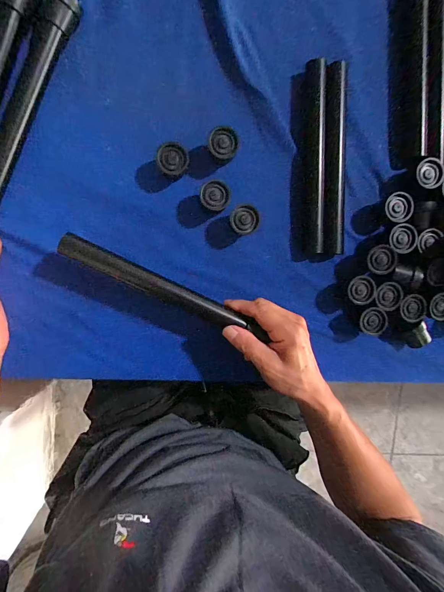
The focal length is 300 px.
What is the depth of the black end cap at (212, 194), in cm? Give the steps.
Edge pixels: (215, 180), (215, 212)
Actual span ~ 3.8 cm
Span in pixels = 212 - 180 = 32 px
Distance = focal length * actual span / span in pixels = 300 * 3.8 / 32 = 35.6 cm
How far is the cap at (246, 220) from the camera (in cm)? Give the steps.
Edge pixels: (244, 204), (244, 236)
Actual span ~ 3.7 cm
Span in pixels = 236 - 204 = 32 px
Distance = focal length * actual span / span in pixels = 300 * 3.7 / 32 = 34.7 cm
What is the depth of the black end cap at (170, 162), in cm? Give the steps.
Edge pixels: (172, 141), (172, 178)
Actual span ~ 4.2 cm
Span in pixels = 178 - 141 = 37 px
Distance = focal length * actual span / span in pixels = 300 * 4.2 / 37 = 34.1 cm
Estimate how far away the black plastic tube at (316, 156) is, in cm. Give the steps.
Edge pixels: (316, 58), (316, 254)
Actual span ~ 23.8 cm
Span in pixels = 254 - 58 = 196 px
Distance = focal length * actual span / span in pixels = 300 * 23.8 / 196 = 36.4 cm
